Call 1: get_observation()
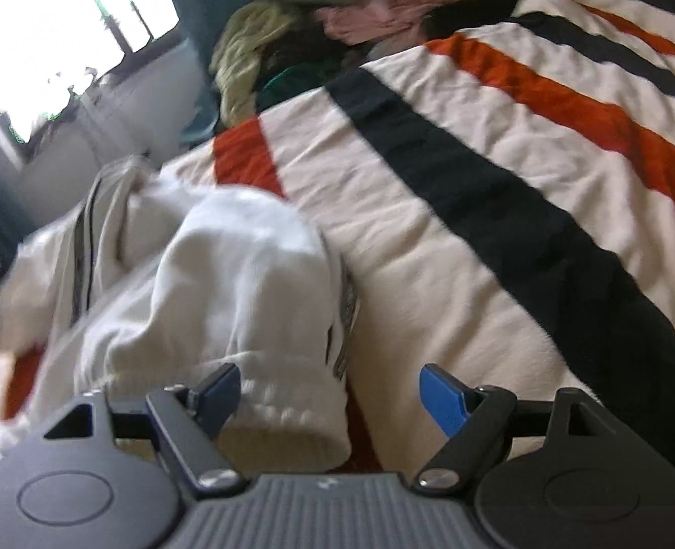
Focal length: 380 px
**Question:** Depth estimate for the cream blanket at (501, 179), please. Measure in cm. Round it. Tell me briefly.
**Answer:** About 31 centimetres from the camera.

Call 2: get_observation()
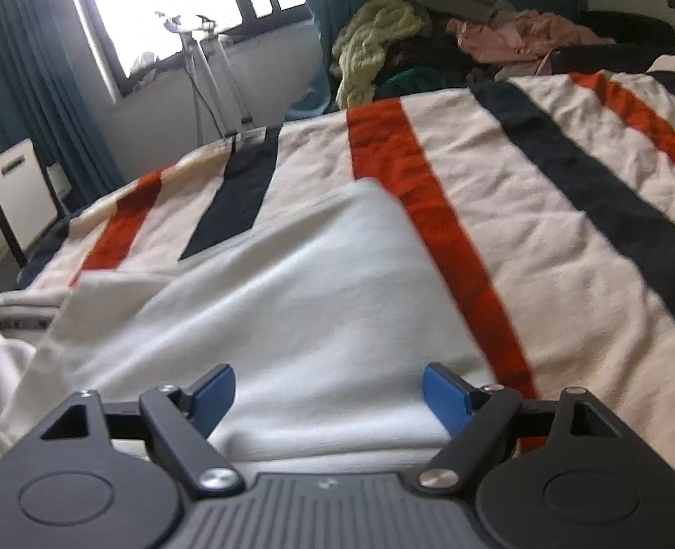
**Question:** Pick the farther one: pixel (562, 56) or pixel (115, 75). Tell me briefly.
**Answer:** It's pixel (115, 75).

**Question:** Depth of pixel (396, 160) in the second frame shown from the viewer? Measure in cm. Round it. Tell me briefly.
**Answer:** Its depth is about 41 centimetres.

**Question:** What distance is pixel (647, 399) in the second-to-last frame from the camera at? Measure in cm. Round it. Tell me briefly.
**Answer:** Looks like 14 centimetres.

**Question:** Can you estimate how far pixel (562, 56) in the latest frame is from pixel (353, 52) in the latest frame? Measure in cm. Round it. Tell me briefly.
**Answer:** Straight line: 69 centimetres.

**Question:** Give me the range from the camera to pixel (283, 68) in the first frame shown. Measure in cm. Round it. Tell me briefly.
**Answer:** Roughly 114 centimetres from the viewpoint.

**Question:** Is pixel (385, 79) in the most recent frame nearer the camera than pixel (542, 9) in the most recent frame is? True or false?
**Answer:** True

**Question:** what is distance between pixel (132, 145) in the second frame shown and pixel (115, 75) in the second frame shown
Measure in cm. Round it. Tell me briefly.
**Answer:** 40 centimetres

